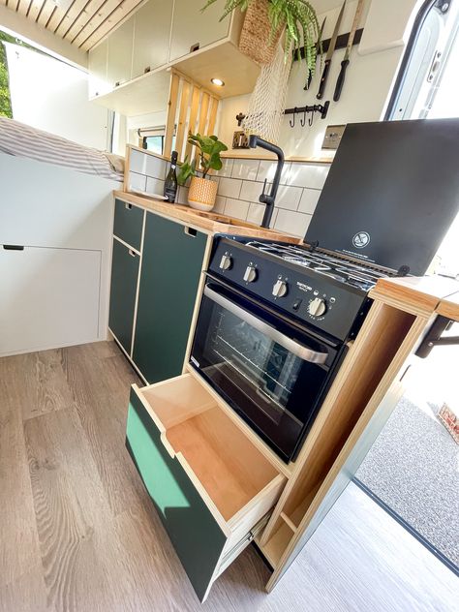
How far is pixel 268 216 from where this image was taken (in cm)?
126

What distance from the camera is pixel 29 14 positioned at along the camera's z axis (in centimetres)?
246

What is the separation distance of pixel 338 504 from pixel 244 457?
555 mm

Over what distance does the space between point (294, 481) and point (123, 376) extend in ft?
3.90

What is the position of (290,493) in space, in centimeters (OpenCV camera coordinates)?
(17, 51, 67)

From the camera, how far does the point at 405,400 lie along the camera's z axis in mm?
1787

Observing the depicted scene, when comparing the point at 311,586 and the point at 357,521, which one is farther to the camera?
the point at 357,521

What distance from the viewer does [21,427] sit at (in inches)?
43.2

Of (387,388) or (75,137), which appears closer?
(387,388)

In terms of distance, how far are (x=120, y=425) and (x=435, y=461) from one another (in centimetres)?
171

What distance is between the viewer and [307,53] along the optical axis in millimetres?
1032

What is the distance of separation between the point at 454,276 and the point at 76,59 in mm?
4121

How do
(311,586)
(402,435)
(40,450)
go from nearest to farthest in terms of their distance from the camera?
(311,586), (40,450), (402,435)

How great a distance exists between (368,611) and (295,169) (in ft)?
5.61

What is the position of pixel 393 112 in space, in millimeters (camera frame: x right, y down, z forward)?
(660, -776, 987)

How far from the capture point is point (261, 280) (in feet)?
2.30

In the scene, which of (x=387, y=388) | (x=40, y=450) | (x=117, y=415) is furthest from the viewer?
(x=117, y=415)

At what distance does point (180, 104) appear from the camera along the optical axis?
1.52m

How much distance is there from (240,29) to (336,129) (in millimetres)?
597

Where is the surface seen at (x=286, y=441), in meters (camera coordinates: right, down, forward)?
(0.15, 0.36, 0.66)

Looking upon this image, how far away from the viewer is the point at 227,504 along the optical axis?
0.78 metres

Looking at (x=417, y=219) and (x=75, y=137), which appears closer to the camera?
(x=417, y=219)

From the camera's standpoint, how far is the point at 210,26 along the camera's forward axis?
1.14 m
